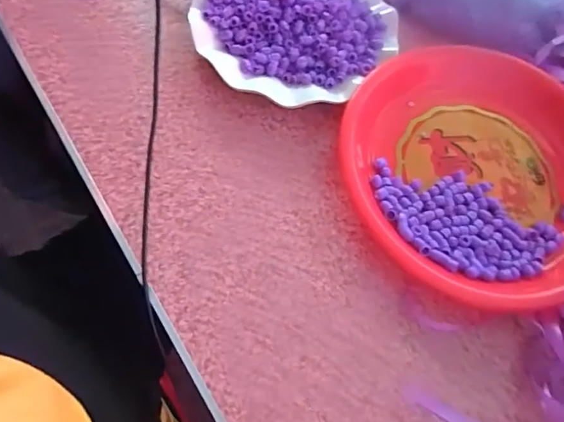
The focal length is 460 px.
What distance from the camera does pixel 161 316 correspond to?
31.2cm

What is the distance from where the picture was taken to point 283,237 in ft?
1.14

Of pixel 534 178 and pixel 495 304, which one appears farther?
pixel 534 178

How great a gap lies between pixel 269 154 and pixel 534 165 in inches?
8.83

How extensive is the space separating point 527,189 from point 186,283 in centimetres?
28.4

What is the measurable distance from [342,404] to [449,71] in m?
0.29

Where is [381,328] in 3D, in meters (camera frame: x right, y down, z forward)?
(0.069, 0.082, 0.325)

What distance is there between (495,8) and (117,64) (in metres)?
0.35

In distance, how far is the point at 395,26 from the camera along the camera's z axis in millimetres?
431

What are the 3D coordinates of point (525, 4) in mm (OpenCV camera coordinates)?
(231, -196, 438)

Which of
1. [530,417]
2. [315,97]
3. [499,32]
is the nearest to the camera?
[530,417]

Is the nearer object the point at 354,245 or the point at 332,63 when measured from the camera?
the point at 354,245

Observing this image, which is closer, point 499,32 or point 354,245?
point 354,245

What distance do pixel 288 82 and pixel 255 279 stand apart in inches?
6.92

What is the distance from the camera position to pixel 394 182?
1.200ft

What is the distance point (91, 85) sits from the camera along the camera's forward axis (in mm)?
386

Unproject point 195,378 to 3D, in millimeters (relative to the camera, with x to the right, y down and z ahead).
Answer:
(-56, 108, 299)

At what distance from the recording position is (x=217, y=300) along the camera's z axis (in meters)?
0.32

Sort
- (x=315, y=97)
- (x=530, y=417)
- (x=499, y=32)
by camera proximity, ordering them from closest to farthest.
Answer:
(x=530, y=417)
(x=315, y=97)
(x=499, y=32)

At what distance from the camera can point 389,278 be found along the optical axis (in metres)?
0.34

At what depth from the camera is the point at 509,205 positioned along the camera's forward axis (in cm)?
37.2

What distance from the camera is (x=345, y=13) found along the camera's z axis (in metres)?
0.41

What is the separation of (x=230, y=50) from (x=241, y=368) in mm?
261
